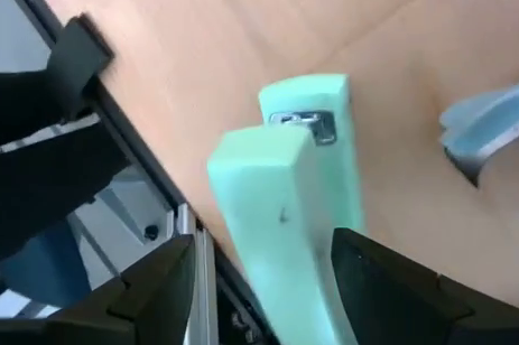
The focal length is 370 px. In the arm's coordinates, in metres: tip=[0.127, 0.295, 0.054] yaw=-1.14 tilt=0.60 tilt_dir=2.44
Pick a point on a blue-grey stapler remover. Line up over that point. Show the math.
Blue-grey stapler remover: at (518, 123)
Going straight down, the gripper lands at: (265, 241)
Gap right in the picture ≈ 0.052 m
Gap up in the picture ≈ 0.037 m
Picture right, in the arm's axes = (cos(yaw), sin(yaw)) = (cos(-1.14), sin(-1.14)) = (0.418, -0.909)
Picture up, in the arm's axes = (-sin(yaw), cos(yaw)) = (0.909, 0.418)
Move = gap right · picture right + gap up · picture up = 0.052 · (0.418, -0.909) + 0.037 · (0.909, 0.418) = (0.055, -0.032) m
Goal = tip + move = (0.127, 0.295) + (0.055, -0.032) = (0.182, 0.263) m
Distance to move = √(0.055² + (-0.032)²) = 0.064 m
Already lined up (within 0.02 m)? 0.064 ≥ 0.02, so no
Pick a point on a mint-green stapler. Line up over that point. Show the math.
Mint-green stapler: at (299, 224)
Going straight down, the gripper lands at: (265, 241)
Gap right in the picture ≈ 0.010 m
Gap up in the picture ≈ 0.009 m
Picture right, in the arm's axes = (cos(yaw), sin(yaw)) = (cos(-1.14), sin(-1.14)) = (0.418, -0.909)
Picture up, in the arm's axes = (-sin(yaw), cos(yaw)) = (0.909, 0.418)
Move = gap right · picture right + gap up · picture up = 0.010 · (0.418, -0.909) + 0.009 · (0.909, 0.418) = (0.012, -0.005) m
Goal = tip + move = (0.127, 0.295) + (0.012, -0.005) = (0.139, 0.290) m
Distance to move = √(0.012² + (-0.005)²) = 0.013 m
Already lined up (within 0.02 m)? 0.013 < 0.02, so yes
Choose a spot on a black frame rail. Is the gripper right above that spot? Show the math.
Black frame rail: at (43, 18)
Going straight down, the gripper lands at: (265, 241)
Gap right in the picture ≈ -0.156 m
Gap up in the picture ≈ 0.041 m
Picture right, in the arm's axes = (cos(yaw), sin(yaw)) = (cos(-1.14), sin(-1.14)) = (0.418, -0.909)
Picture up, in the arm's axes = (-sin(yaw), cos(yaw)) = (0.909, 0.418)
Move = gap right · picture right + gap up · picture up = -0.156 · (0.418, -0.909) + 0.041 · (0.909, 0.418) = (-0.028, 0.159) m
Goal = tip + move = (0.127, 0.295) + (-0.028, 0.159) = (0.099, 0.454) m
Distance to move = √((-0.028)² + 0.159²) = 0.161 m
Lined up (within 0.02 m)? 0.161 ≥ 0.02, so no
